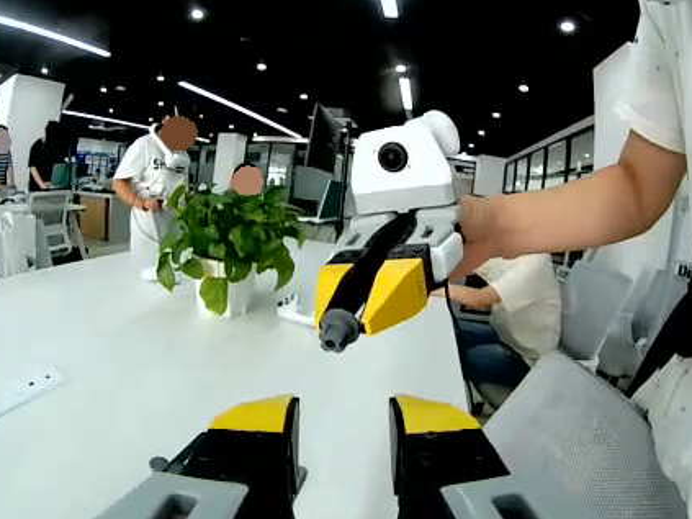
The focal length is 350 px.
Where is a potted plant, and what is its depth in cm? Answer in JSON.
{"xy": [226, 238], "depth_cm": 69.8}
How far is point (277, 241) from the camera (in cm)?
72.0
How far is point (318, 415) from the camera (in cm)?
44.1
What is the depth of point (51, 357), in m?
0.412
